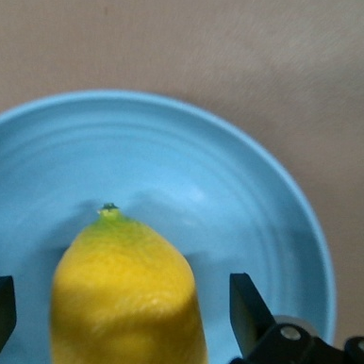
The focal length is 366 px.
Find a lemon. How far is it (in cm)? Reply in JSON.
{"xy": [127, 297], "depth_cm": 12.8}
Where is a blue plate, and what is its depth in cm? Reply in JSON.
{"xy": [99, 156], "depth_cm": 16.6}
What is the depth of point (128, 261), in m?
0.14
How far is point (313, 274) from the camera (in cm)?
16.5
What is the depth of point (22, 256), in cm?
17.2
